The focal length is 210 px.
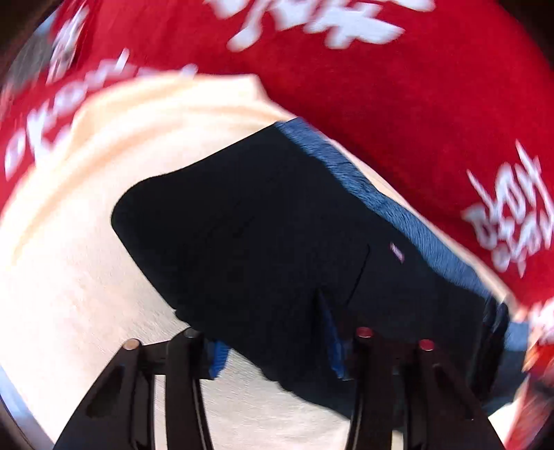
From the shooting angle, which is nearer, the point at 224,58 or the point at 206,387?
the point at 206,387

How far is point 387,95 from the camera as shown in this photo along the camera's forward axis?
0.512ft

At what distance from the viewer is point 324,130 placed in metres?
0.217

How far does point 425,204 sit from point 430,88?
140 millimetres

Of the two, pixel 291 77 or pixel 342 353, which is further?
pixel 291 77

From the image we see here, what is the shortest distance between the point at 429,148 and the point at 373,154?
6.6 centimetres

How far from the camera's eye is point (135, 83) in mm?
167

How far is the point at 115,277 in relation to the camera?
12.8cm

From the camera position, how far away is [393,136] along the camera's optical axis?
183 mm

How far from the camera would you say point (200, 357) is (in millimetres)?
70

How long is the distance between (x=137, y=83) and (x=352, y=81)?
246 mm

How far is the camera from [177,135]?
0.180 m

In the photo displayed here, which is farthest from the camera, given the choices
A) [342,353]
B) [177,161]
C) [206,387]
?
[177,161]

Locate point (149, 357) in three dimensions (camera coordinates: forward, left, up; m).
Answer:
(0.063, 0.051, -0.049)

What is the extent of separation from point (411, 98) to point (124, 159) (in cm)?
28.4

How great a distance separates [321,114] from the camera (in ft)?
0.669

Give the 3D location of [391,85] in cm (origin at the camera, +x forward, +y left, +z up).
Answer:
(14.7, -11.1, 14.3)

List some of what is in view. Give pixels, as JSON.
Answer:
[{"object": "cream cloth", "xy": [87, 242]}]
